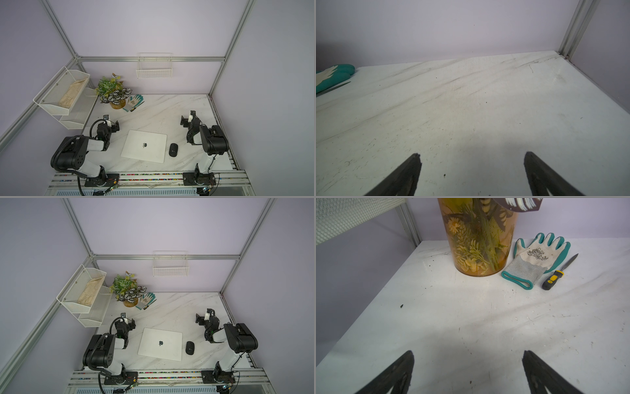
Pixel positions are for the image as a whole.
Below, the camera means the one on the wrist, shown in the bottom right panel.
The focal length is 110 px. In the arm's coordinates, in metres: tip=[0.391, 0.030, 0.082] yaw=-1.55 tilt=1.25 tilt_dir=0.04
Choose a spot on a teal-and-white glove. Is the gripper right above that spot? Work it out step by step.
Teal-and-white glove: at (537, 256)
Going straight down, the gripper lands at: (474, 375)
Gap right in the image ≈ 0.162 m
Gap up in the image ≈ 0.220 m
Image right, in the arm's axes = (cos(yaw), sin(yaw)) = (cos(-1.55), sin(-1.55)) = (0.021, -1.000)
Image up, in the arm's axes = (-sin(yaw), cos(yaw)) = (1.000, 0.021)
Move = gap right · image right + gap up · image up = 0.162 · (0.021, -1.000) + 0.220 · (1.000, 0.021) = (0.223, -0.157) m
Target = tip + move = (0.391, 0.030) + (0.223, -0.157) = (0.614, -0.127) m
Length of the move = √(0.223² + (-0.157)²) = 0.273 m
Lined up (within 0.02 m)? 0.273 ≥ 0.02, so no
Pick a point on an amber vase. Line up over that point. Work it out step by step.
Amber vase: at (478, 248)
Going straight down, the gripper lands at: (474, 375)
Gap right in the image ≈ 0.018 m
Gap up in the image ≈ 0.181 m
Image right, in the arm's axes = (cos(yaw), sin(yaw)) = (cos(-1.55), sin(-1.55)) = (0.021, -1.000)
Image up, in the arm's axes = (-sin(yaw), cos(yaw)) = (1.000, 0.021)
Move = gap right · image right + gap up · image up = 0.018 · (0.021, -1.000) + 0.181 · (1.000, 0.021) = (0.181, -0.014) m
Target = tip + move = (0.391, 0.030) + (0.181, -0.014) = (0.572, 0.016) m
Length of the move = √(0.181² + (-0.014)²) = 0.182 m
Lined up already (within 0.02 m)? 0.182 ≥ 0.02, so no
